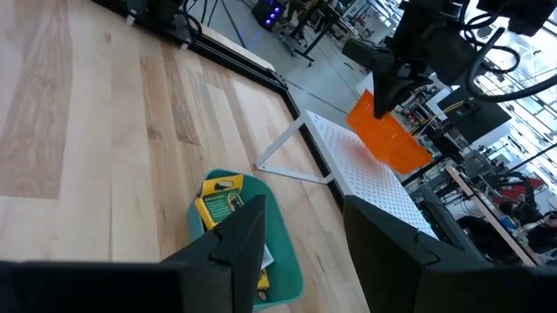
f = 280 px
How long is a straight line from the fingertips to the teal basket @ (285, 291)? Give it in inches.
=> 9.5 in
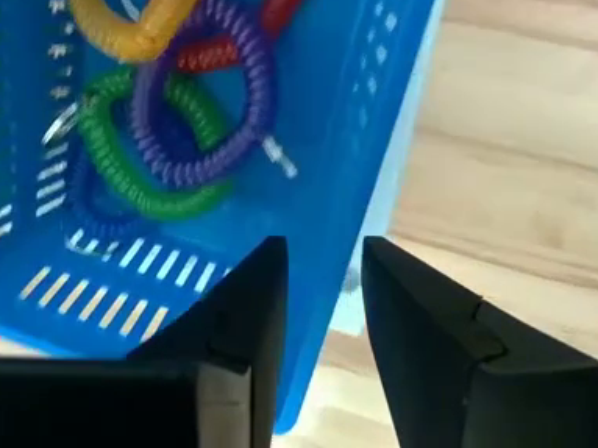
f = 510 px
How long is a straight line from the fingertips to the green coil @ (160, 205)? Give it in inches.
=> 3.6 in
